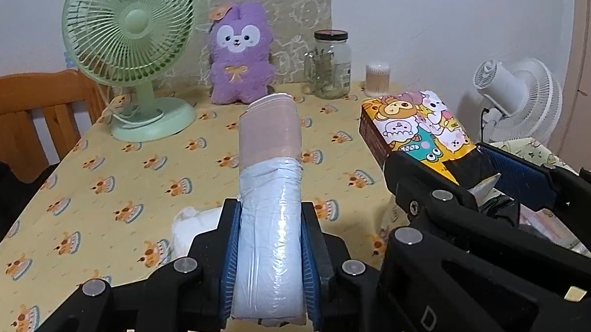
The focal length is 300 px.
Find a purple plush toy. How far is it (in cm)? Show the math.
Location: (241, 38)
Endpoints: (211, 54), (269, 51)
Span in the image = √((269 - 211)² + (54 - 51)²) = 58 px
Real span ≈ 12.3 cm
Depth = focal length × real span / span in the image = 300 × 12.3 / 58 = 63.6 cm
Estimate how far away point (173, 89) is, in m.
0.711
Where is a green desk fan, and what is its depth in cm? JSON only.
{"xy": [130, 8], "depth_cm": 37.0}
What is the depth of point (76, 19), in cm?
34.9
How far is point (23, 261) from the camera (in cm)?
24.4
